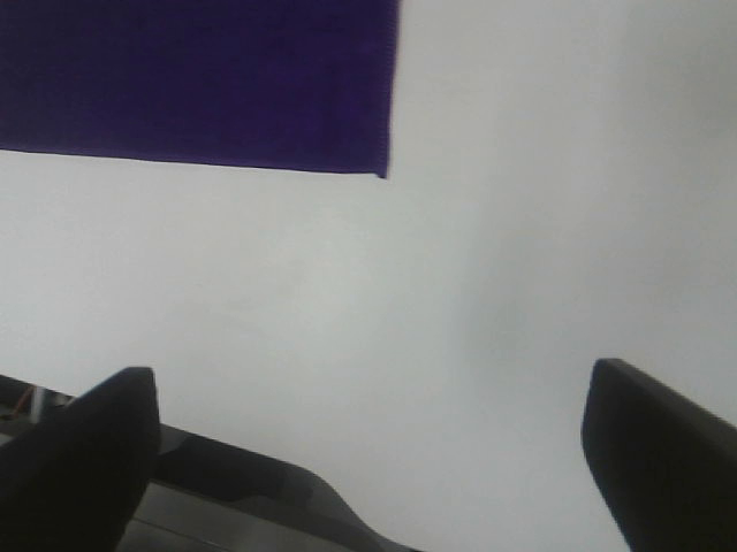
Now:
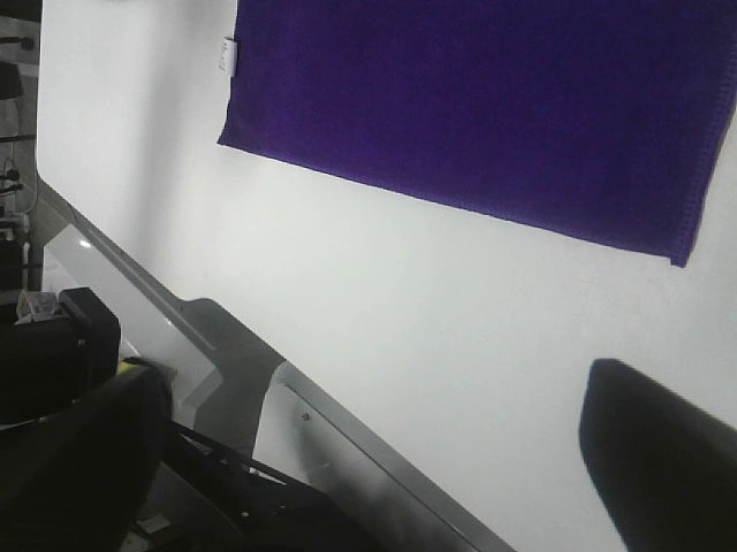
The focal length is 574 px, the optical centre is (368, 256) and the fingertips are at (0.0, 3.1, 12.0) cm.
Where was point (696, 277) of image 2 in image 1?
[398, 184]
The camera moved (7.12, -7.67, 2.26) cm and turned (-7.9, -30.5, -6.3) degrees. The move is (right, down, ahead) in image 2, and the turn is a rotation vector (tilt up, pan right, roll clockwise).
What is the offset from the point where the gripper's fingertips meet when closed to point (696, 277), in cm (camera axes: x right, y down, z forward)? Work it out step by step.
In image 1: (398, 184)
Lens distortion: small
Without the rotation = (398, 184) rotated by (7.9, 30.5, 6.3) degrees = (770, 101)
Shift in y = 101 - 277 = -176 px
Pixels from centre = 101 - 256 = -155 px
Depth = (focal length · move down - pixels from centre · move ahead) / shift = (574 · (-7.67) - (-155) · 2.26) / (-176) = (-4402.58 - (-350.3)) / (-176) = -4052.28 / (-176) = 23.0 cm
Right of the camera ≈ 12.9 cm
Down from the camera ≈ 0.8 cm
From the fingertips = (right, down, depth) - fingertips = (12.9, 0.8, 23.0) - (0.0, 3.1, 12.0) = (12.9, -2.3, 11.0) cm
Would the fingertips close on that exact spot? no
